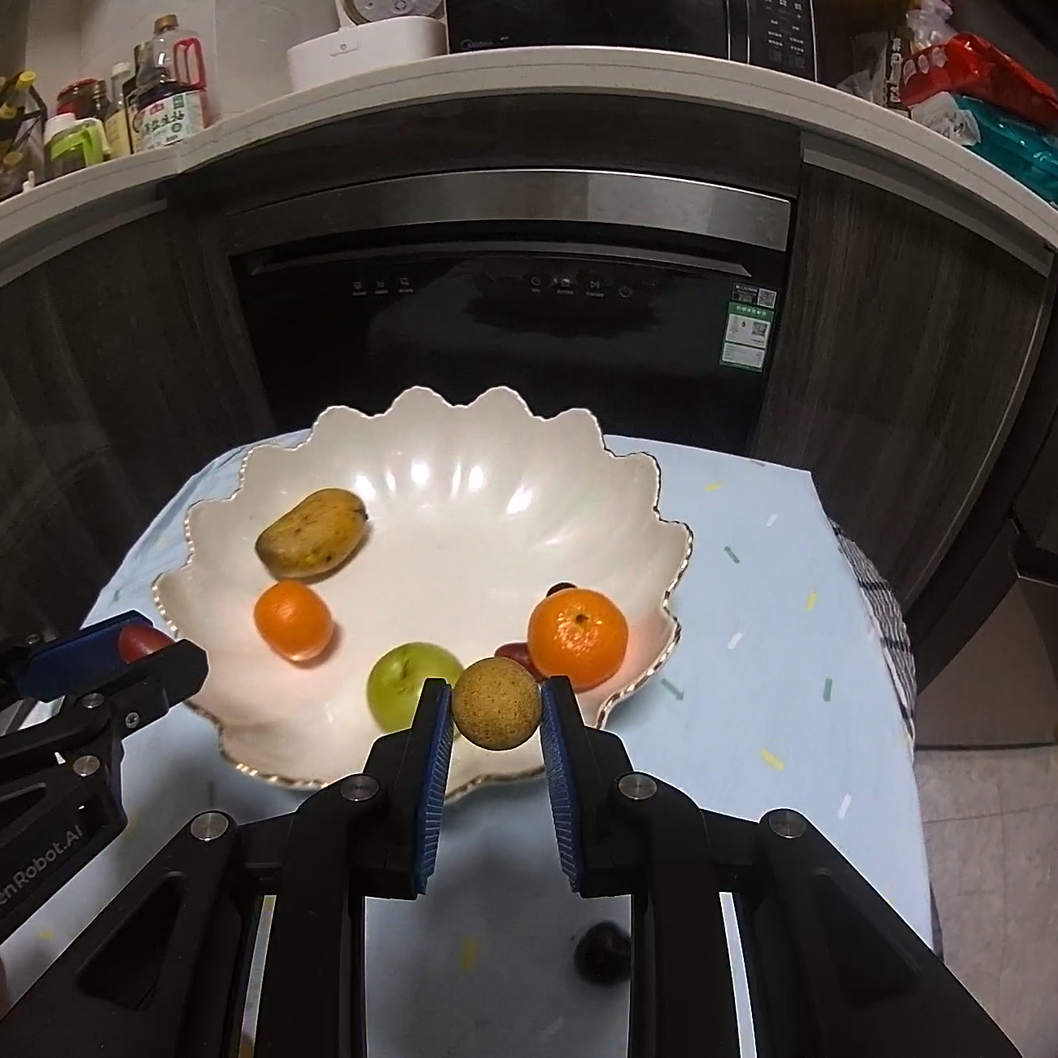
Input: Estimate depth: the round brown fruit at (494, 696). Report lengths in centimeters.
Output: 11.1 centimeters.
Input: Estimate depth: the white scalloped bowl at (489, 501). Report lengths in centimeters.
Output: 33.9 centimeters.
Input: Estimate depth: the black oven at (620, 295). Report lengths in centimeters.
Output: 40.6 centimeters.
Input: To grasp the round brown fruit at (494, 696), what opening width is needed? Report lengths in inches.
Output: 0.8 inches.
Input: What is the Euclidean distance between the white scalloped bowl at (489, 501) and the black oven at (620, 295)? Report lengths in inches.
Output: 9.6 inches.
